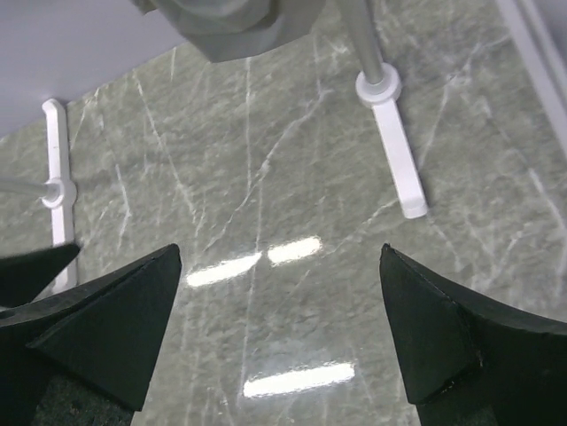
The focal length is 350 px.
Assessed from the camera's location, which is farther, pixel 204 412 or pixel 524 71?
pixel 204 412

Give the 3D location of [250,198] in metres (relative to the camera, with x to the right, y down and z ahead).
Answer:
(-0.061, -0.020, 0.535)

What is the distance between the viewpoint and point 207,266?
1.787 ft

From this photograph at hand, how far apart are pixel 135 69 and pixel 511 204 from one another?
651 mm

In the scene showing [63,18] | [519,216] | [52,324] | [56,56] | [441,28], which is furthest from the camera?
[56,56]

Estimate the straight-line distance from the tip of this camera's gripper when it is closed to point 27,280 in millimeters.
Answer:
272

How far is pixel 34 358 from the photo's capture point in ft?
0.219

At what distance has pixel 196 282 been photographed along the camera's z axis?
0.548m

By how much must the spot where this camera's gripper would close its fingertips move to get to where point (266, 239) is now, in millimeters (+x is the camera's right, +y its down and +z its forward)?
(-30, 23, 370)

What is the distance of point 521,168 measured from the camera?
1.393ft

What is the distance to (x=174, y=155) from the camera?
1.930ft

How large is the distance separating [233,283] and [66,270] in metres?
0.322

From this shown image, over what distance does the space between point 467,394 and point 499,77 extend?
1.590 ft

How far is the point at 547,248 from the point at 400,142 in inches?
8.39

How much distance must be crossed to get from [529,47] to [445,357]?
50.7 cm

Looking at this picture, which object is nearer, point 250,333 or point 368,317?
point 368,317

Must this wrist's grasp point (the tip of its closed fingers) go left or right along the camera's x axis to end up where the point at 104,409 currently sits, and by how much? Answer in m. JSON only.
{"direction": "left", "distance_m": 0.044}

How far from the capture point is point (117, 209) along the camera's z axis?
0.614 metres

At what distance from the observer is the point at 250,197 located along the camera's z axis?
1.756 ft

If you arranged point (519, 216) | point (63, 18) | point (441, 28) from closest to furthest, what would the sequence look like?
point (519, 216), point (441, 28), point (63, 18)

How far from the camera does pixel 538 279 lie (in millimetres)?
406

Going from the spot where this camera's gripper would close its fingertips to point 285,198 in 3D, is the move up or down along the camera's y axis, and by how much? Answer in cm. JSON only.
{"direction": "up", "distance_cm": 3.7}

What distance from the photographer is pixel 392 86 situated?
0.456 metres

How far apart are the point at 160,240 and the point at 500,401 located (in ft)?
1.877

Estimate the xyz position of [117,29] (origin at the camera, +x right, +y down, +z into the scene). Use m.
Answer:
(-0.279, -0.293, 0.557)

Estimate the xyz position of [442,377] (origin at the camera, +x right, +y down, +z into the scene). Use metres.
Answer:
(0.039, 0.042, 0.087)

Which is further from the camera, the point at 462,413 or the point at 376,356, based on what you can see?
the point at 376,356
